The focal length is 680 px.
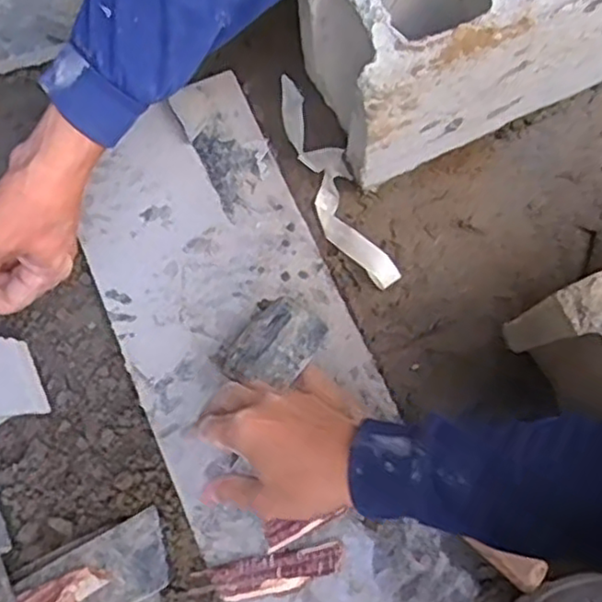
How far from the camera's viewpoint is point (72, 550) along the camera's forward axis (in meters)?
0.641

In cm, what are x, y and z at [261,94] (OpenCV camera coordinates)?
(-4.3, -23.0, 75.5)

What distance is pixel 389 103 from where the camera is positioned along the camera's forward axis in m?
0.557

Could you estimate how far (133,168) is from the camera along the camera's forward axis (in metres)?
0.713

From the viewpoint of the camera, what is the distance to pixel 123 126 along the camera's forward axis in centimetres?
51.0

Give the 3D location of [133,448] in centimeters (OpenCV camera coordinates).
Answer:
(-15.8, 14.0, 66.2)

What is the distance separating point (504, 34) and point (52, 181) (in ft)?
1.221

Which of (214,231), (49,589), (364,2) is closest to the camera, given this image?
(364,2)

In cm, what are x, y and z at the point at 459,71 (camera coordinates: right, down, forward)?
(13.2, -19.1, 55.5)

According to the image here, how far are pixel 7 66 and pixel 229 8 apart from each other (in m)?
0.370

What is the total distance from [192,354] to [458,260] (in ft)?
0.943

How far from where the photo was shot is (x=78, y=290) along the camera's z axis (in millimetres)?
695

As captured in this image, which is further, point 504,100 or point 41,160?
point 504,100

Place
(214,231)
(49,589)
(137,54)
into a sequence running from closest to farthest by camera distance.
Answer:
(137,54) → (49,589) → (214,231)

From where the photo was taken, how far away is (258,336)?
2.007 feet

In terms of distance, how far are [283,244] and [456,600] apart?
372 millimetres

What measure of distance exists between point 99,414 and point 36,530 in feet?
0.405

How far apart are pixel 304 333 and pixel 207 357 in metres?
0.111

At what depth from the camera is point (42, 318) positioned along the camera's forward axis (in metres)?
0.700

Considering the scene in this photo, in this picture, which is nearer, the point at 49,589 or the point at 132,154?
the point at 49,589

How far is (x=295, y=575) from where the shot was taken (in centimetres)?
61.6

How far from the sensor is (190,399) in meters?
0.660

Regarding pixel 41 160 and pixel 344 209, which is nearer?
pixel 41 160
